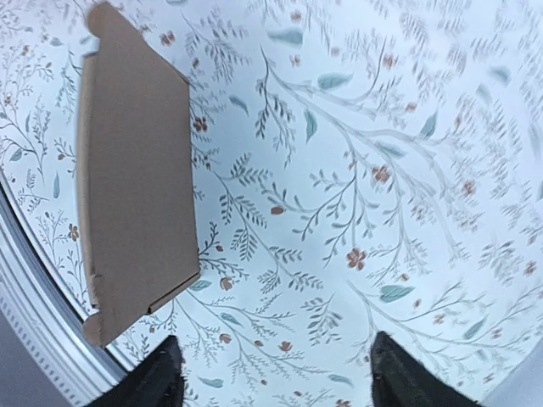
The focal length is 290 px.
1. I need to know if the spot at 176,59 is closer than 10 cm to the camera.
No
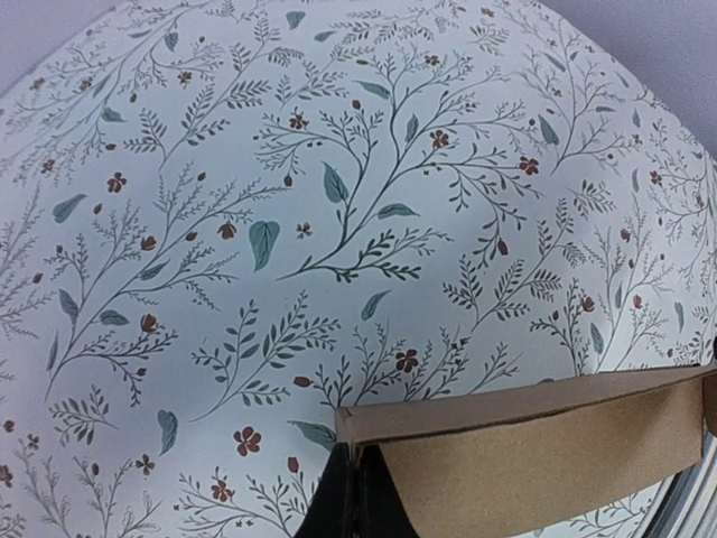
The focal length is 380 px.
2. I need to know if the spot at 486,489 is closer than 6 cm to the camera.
No
